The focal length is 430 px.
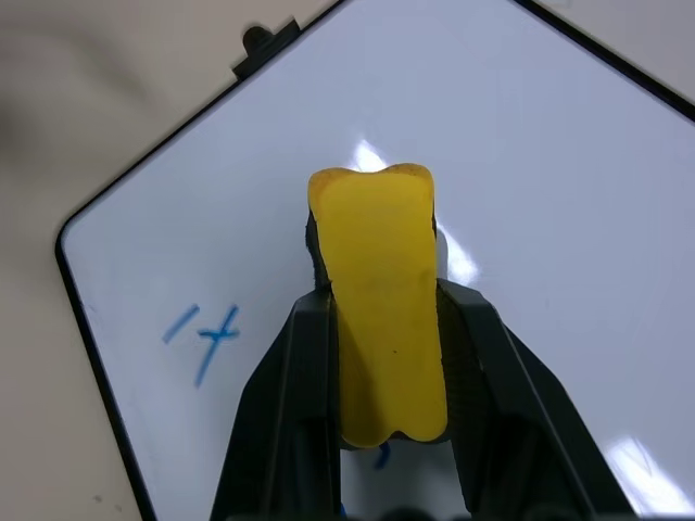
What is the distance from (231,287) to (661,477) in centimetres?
13.9

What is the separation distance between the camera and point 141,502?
143 millimetres

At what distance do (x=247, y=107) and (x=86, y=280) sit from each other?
0.099 m

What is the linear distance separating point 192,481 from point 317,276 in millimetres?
86

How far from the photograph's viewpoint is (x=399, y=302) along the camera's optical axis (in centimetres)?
9.5

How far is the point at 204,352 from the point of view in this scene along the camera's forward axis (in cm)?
15.4

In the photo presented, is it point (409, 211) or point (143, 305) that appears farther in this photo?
point (143, 305)

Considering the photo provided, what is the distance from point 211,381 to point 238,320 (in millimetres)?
23

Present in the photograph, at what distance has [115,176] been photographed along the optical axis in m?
0.189

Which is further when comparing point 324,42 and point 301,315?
point 324,42

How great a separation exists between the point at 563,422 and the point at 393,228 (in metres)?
0.055

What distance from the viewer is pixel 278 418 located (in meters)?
0.063

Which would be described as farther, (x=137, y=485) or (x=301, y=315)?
(x=137, y=485)

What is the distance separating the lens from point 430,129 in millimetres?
152

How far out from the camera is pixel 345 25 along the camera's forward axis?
0.176 metres

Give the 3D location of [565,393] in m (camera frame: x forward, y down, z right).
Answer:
(0.066, 0.021, 0.035)

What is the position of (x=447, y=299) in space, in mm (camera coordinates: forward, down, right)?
(89, 8, 22)

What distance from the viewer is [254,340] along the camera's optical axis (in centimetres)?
14.9

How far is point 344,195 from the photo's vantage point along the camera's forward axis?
4.20 inches

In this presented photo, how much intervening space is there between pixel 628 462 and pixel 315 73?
167 millimetres

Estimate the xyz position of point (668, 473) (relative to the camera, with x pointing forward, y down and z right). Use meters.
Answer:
(0.107, 0.054, 0.083)
